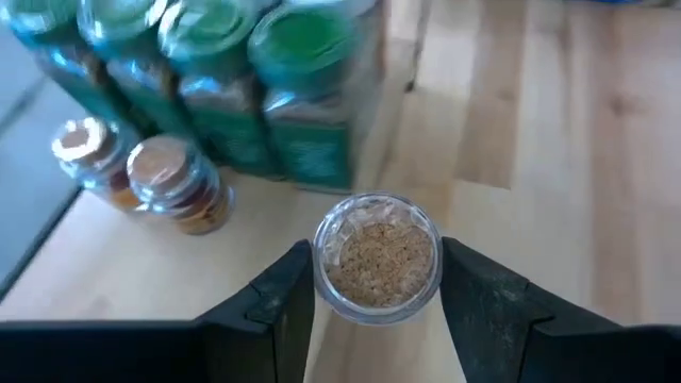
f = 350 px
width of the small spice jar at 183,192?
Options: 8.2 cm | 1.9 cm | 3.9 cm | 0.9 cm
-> 3.9 cm
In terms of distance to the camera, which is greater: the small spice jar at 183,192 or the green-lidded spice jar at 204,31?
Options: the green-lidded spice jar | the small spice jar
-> the small spice jar
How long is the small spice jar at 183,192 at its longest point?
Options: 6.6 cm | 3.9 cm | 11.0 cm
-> 6.6 cm
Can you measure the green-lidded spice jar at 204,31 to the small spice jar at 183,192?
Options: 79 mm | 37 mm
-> 79 mm
